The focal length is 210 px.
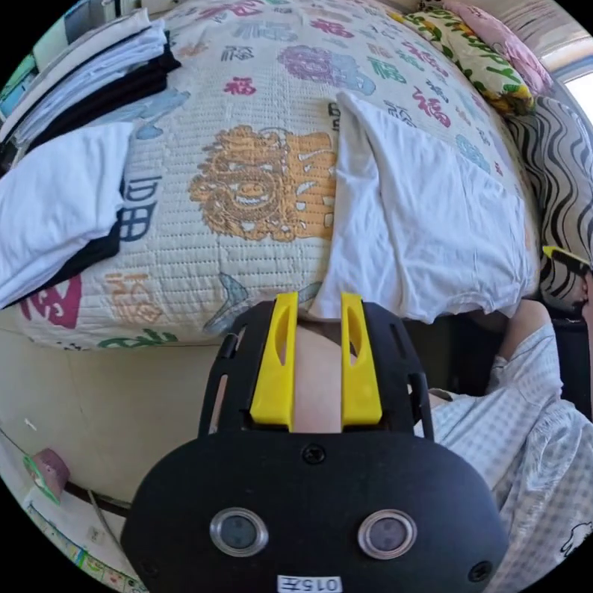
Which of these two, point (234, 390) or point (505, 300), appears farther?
point (505, 300)

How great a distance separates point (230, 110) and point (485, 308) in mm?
598

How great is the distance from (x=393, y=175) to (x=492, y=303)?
366mm

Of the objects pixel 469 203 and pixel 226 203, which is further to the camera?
pixel 469 203

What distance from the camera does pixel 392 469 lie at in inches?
1.56

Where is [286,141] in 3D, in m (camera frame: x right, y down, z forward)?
(-0.018, -0.196, 0.224)

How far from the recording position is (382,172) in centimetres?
24.7

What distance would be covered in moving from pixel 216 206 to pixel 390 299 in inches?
9.50

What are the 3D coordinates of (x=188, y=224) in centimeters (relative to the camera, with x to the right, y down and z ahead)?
(-10.9, -7.0, 18.9)

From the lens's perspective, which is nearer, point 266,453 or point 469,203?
point 266,453

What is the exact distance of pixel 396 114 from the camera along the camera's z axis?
0.262 m

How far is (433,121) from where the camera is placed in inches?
11.15

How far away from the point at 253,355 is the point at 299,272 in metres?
0.138

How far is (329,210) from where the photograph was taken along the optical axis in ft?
0.740

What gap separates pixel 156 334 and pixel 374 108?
1.527 ft

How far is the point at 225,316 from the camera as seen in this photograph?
0.726ft

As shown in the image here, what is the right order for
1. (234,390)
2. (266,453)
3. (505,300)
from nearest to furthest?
(266,453) < (234,390) < (505,300)

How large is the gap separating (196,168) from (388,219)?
0.810 feet

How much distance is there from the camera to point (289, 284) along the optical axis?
0.700 ft

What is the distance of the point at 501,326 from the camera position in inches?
17.05

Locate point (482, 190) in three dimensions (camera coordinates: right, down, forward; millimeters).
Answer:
(397, -230, 301)

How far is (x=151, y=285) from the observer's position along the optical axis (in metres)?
0.186

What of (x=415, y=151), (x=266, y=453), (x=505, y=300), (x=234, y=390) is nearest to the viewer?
(x=266, y=453)
